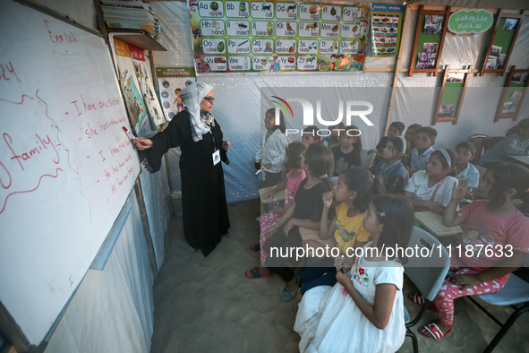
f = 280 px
A grasp on the sandal at x=432, y=331 requires a jaw opening of about 0.3 ft.
As the crow flies, the sandal at x=432, y=331 to the notebook on desk at x=436, y=224 is 1.9 ft.
